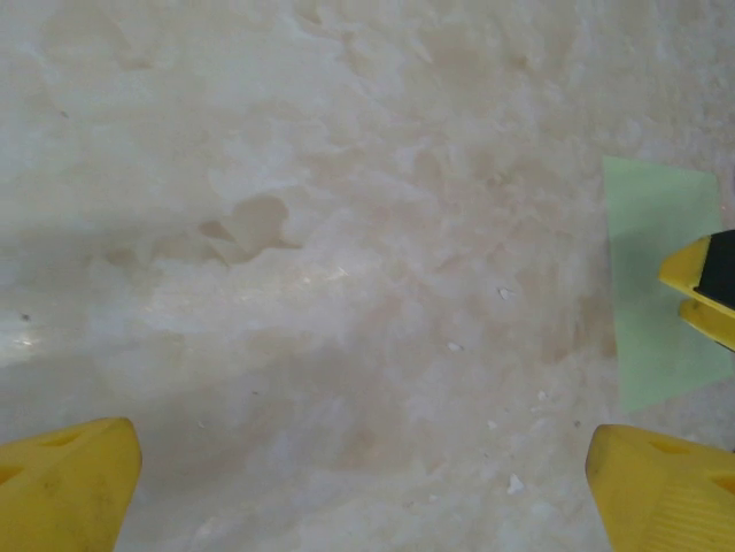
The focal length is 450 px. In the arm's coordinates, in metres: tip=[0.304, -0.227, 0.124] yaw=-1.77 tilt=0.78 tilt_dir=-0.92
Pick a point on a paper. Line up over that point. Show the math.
Paper: pixel (662, 207)
Spot straight below the gripper: (217, 385)
Gap right in the image: about 0.366 m
Gap up in the image: about 0.128 m
Image right, in the arm's axes = (cos(yaw), sin(yaw)) = (cos(-1.77), sin(-1.77)) = (-0.198, -0.980)
Image up, in the arm's axes = (-sin(yaw), cos(yaw)) = (0.980, -0.198)
Move = gap right * image right + gap up * image up = 0.366 * (-0.198, -0.980) + 0.128 * (0.980, -0.198) = (0.053, -0.384) m
Goal = tip + move = (0.304, -0.227) + (0.053, -0.384) = (0.357, -0.611) m
Length of the move = sqrt(0.053^2 + (-0.384)^2) = 0.388 m
Lined up before moving (within 0.02 m)? 0.388 >= 0.02, so no
